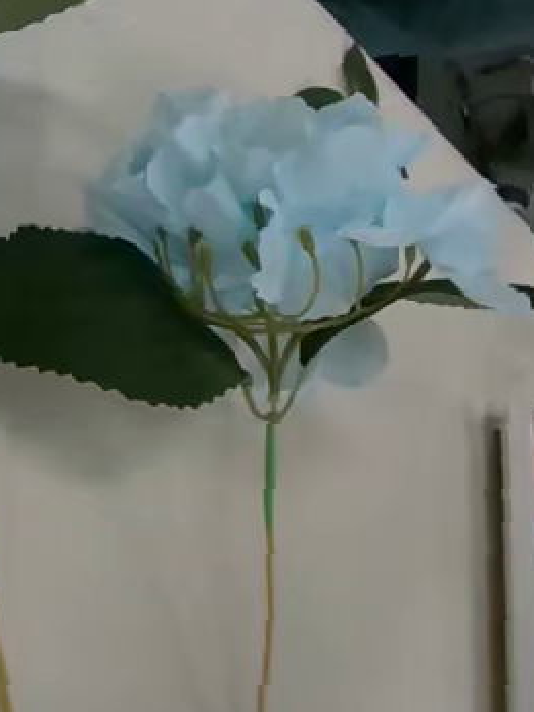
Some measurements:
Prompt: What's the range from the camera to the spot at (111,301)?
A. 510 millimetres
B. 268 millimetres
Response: B

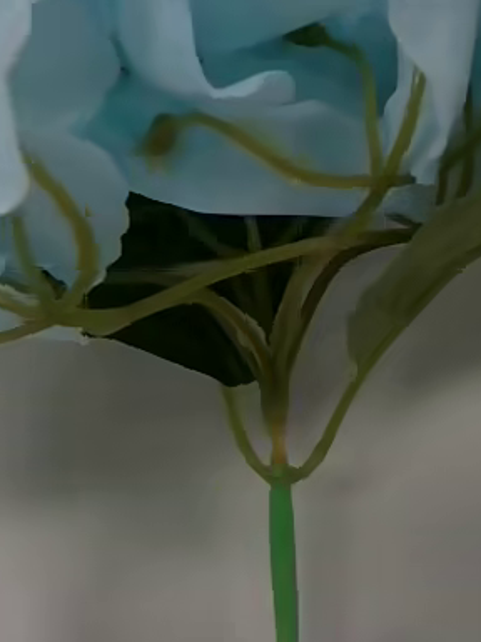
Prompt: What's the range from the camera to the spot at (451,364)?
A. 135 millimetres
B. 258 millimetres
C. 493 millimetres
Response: A

